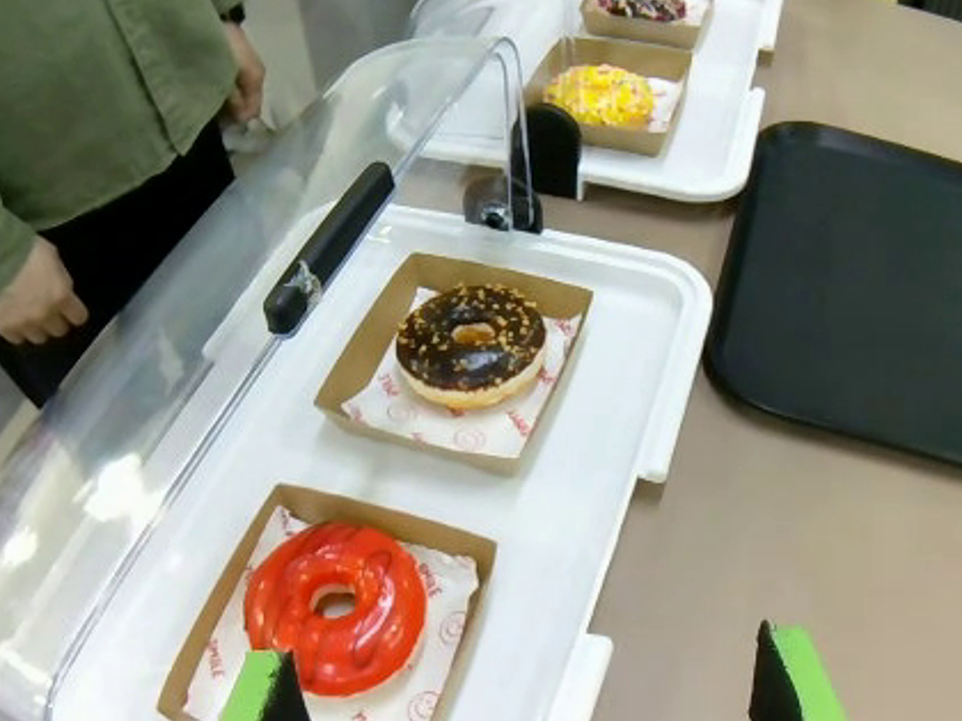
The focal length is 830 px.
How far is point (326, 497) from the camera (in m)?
0.44
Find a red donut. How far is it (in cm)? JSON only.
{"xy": [351, 653], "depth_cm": 37.9}
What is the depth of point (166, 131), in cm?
71.8
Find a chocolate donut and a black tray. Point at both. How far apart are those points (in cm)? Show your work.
Chocolate donut: at (472, 344), depth ~ 51.3 cm
Black tray: at (885, 314), depth ~ 54.2 cm
Offset across the image ~ 29.8 cm
Depth offset = 54.2 - 51.3 = 2.9 cm
Straight-line distance = sqrt(offset across the image**2 + depth offset**2) = sqrt(29.8**2 + 2.9**2) = 29.9 cm
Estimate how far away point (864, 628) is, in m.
0.40
